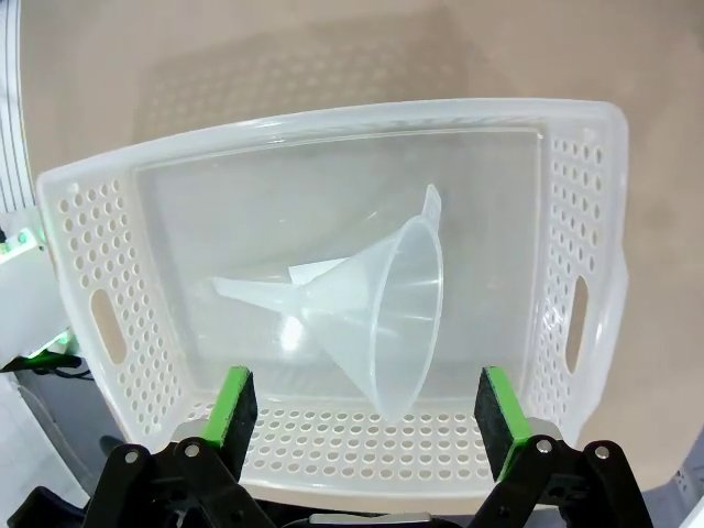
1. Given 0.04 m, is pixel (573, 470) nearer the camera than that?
No.
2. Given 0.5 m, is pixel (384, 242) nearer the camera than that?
Yes.
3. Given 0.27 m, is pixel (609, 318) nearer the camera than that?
Yes.
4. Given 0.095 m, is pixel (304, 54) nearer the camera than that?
No.
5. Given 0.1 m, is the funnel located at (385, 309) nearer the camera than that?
No.
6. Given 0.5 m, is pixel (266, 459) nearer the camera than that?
Yes.
